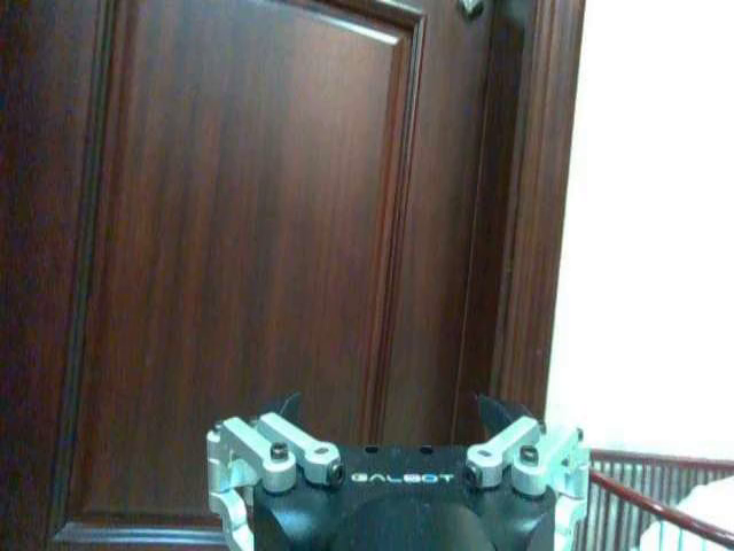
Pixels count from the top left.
Is point (715, 315) nearer to the camera than point (69, 59), or the other way round? Return JSON.
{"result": "point (69, 59)"}
what is distance of point (259, 270) to the camera
Report lengths in centimetres. Return JSON.
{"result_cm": 53.6}
Would you say point (201, 408) sits under 100 centimeters away from the camera? Return JSON.
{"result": true}
Would you say point (284, 305) sits under 100 centimeters away from the camera? Return JSON.
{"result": true}
How far off is point (369, 124) from whoever took this picture in centimetres? Return JSON.
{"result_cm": 56.2}
